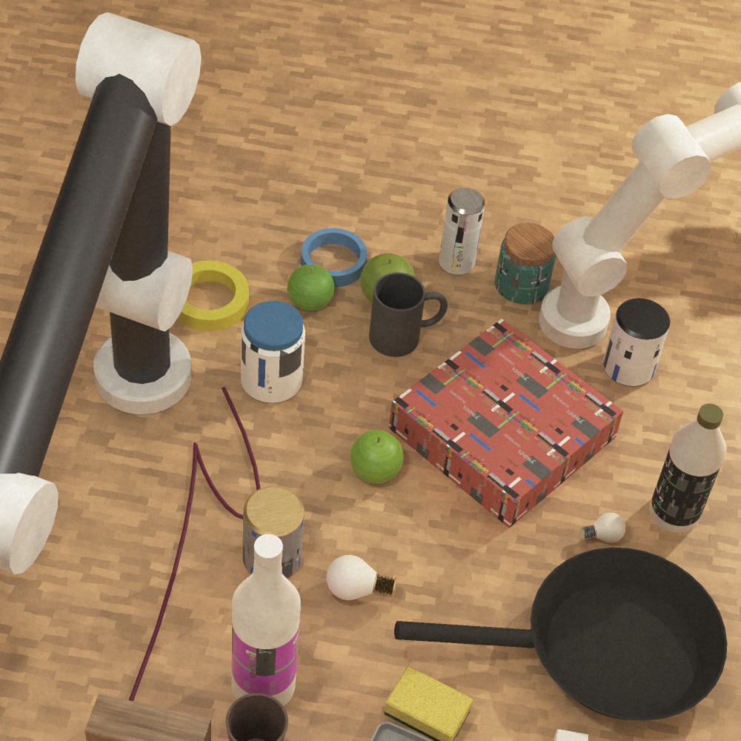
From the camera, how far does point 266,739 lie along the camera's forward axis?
6.293 feet

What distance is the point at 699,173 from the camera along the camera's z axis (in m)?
2.139

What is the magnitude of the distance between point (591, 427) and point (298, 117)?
0.756m

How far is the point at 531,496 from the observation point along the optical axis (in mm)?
2127

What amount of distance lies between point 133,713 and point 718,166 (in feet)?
4.287

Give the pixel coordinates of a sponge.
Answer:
(427, 705)

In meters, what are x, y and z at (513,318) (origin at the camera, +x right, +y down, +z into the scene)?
(0.206, -0.075, 2.368)

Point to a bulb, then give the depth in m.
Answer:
[605, 528], 2.108 m

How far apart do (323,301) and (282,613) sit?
633 millimetres

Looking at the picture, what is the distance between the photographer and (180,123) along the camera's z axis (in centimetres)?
257.7

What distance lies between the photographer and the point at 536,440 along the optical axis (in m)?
2.156

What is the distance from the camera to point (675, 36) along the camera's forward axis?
2.795m

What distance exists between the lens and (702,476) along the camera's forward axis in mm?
2054

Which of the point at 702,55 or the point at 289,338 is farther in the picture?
the point at 702,55

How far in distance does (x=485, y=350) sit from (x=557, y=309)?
151 millimetres

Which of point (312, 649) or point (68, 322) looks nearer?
point (68, 322)

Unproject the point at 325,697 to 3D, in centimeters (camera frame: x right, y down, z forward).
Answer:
(-5.3, 39.0, 196.6)

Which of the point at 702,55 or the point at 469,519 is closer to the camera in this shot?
the point at 469,519

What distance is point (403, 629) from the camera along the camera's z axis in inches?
76.68
